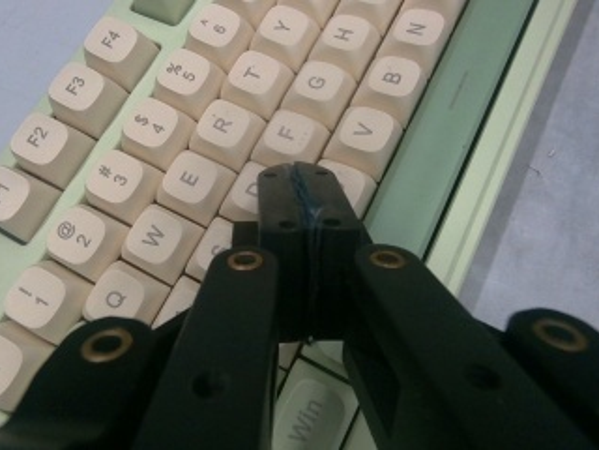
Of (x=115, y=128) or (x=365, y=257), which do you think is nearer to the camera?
(x=365, y=257)

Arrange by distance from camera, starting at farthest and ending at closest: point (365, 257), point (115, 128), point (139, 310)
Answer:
point (115, 128), point (139, 310), point (365, 257)

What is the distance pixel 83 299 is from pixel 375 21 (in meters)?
0.12

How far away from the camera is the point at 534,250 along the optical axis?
12.7 centimetres

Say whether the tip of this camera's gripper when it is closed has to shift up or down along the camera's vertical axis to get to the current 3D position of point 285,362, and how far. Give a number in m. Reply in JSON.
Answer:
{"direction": "down", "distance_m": 0.036}

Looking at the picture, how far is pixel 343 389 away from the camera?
0.310ft

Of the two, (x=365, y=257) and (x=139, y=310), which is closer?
(x=365, y=257)

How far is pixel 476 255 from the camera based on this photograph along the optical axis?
0.421 ft

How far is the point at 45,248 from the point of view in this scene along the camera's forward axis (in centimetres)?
10.5

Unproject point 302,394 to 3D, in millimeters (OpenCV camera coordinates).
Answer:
(1, 39, 93)

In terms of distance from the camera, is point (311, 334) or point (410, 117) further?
point (410, 117)

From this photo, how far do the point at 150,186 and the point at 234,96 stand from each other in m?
0.04

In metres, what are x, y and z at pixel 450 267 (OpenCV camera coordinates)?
(0.039, 0.011, 0.108)

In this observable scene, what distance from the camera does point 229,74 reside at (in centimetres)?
12.5

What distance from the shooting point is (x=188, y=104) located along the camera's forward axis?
0.12 metres

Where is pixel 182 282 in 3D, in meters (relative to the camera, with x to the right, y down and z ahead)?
(-0.031, 0.015, 0.104)

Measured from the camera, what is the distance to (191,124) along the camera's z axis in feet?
0.39

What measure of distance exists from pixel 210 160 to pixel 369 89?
0.05 meters

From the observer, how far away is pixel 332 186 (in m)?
0.10

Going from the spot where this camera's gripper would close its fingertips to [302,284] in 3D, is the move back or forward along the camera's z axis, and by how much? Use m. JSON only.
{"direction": "back", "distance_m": 0.023}

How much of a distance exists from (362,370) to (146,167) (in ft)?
0.26

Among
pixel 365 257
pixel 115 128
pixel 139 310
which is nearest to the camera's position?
pixel 365 257

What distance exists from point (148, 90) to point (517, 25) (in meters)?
0.11

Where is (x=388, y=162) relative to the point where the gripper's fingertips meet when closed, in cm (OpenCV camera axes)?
(2.7, -1.3, 0.8)

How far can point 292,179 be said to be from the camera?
0.10 metres

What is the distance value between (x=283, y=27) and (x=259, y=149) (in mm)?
42

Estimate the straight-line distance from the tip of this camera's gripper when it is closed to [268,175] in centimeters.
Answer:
1.1
